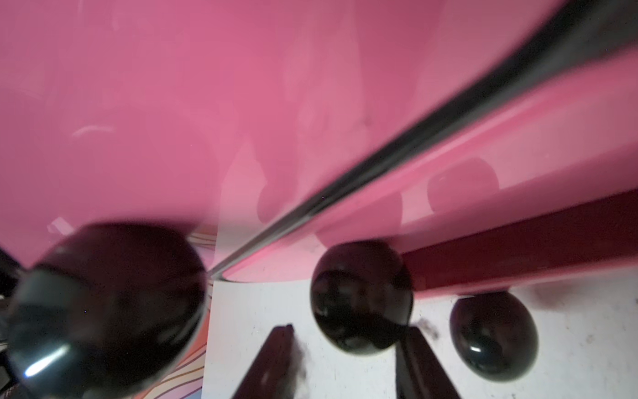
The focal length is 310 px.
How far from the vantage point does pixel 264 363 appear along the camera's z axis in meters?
0.08

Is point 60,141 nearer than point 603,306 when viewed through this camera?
Yes

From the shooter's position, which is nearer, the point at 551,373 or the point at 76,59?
the point at 76,59

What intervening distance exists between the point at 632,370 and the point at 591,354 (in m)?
0.01

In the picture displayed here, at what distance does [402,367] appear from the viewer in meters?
0.09

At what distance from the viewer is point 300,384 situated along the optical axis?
12.20 inches

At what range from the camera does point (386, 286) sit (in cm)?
9.1

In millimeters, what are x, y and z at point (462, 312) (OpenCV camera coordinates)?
(59, 43, 125)

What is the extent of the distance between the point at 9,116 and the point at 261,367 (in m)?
0.07

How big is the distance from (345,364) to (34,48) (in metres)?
0.26

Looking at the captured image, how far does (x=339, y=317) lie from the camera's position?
0.301 feet

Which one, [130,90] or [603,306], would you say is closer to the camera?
[130,90]

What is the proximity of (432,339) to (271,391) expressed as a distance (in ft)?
0.46

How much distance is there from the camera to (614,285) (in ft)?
0.36

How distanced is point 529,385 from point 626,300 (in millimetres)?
54

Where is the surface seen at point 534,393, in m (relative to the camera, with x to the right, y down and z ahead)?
(0.094, 0.078, 0.132)

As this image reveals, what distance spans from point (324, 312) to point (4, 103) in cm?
8.0

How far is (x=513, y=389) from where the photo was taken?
0.14m

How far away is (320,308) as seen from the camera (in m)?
0.10

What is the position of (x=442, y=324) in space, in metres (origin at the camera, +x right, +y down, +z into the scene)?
(0.072, 0.067, 0.177)

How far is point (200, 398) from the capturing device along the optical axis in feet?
2.21
